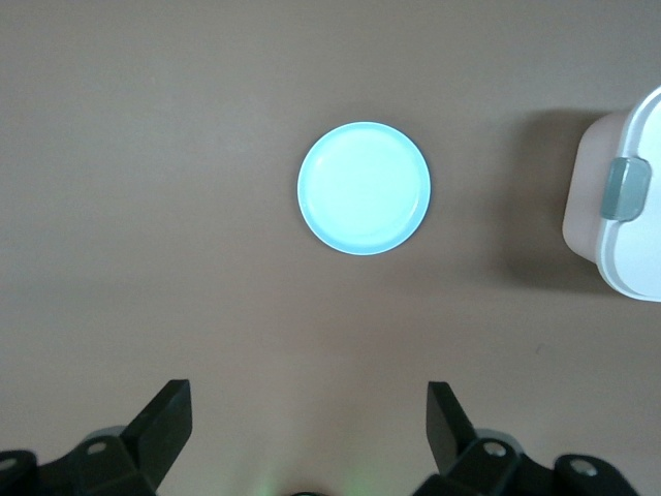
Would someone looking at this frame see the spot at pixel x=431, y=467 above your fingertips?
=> No
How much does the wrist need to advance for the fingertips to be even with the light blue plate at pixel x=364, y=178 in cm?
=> 42.0 centimeters
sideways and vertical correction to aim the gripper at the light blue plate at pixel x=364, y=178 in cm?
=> Right by 5.3 centimeters / up by 13.2 centimeters
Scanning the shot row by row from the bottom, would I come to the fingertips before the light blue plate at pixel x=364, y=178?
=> Yes
